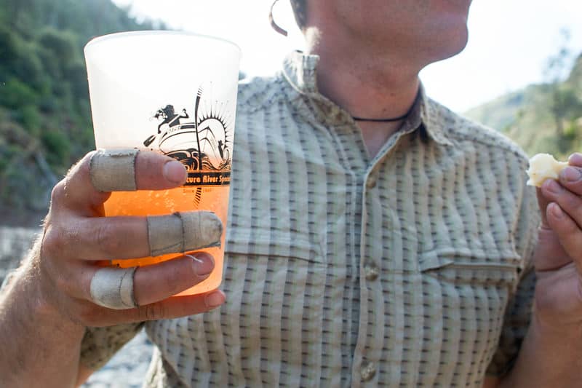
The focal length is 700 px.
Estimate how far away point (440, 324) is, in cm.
58.3
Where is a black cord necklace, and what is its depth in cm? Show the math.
Pixel: (390, 118)
Opposite edges: (354, 120), (415, 105)
Size in the image = √((415 - 354)² + (120 - 105)²) = 63 px
True size ≈ 6.0 cm
Distance = focal length × true size / size in the image = 700 × 6.0 / 63 = 66.7 cm
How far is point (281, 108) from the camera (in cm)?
64.9
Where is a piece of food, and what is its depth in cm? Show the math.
Pixel: (543, 169)
Opposite edges: (529, 175), (567, 161)
Size in the image = √((567 - 529)² + (175 - 161)²) = 40 px
True size ≈ 3.2 cm
Distance = focal length × true size / size in the image = 700 × 3.2 / 40 = 56.0 cm
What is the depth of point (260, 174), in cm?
60.2
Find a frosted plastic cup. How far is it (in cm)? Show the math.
Pixel: (167, 121)
Opposite edges: (148, 31), (204, 291)
Size in the image = √((204 - 148)² + (291 - 31)²) = 266 px
True size ≈ 15.1 cm
Distance = focal length × true size / size in the image = 700 × 15.1 / 266 = 39.7 cm
